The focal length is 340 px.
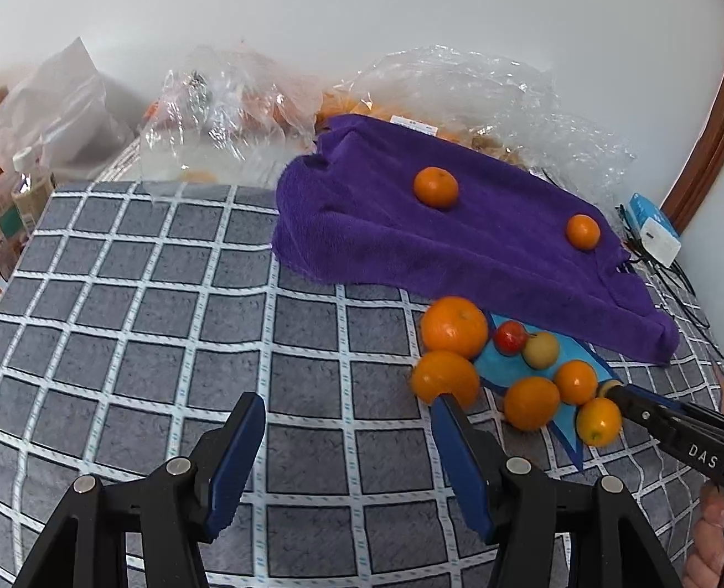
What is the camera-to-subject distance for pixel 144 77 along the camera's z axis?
1.207 ft

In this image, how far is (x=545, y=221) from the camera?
0.35 meters

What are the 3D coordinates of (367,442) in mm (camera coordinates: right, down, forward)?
(3, 71, 152)

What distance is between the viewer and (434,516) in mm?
132

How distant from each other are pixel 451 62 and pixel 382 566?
466 mm

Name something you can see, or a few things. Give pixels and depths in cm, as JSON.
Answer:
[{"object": "small red fruit", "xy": [510, 337], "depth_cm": 19.9}, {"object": "yellow-green round fruit", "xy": [542, 349], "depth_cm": 19.6}]

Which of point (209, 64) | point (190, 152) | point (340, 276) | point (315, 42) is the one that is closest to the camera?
point (340, 276)

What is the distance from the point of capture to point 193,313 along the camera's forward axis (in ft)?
0.58

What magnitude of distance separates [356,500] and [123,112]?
2.039 feet

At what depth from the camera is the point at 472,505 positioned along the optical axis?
6.8 centimetres

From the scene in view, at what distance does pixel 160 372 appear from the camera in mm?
148

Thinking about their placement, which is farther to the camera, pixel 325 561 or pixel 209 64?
pixel 209 64

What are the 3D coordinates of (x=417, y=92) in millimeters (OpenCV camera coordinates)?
(72, -257, 376)

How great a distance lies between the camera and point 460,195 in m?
0.33

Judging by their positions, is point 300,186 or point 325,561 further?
point 300,186

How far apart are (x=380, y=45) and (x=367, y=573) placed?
1.743 feet

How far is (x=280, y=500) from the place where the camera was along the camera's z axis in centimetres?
12.3

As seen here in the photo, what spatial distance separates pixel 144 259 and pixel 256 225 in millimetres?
83
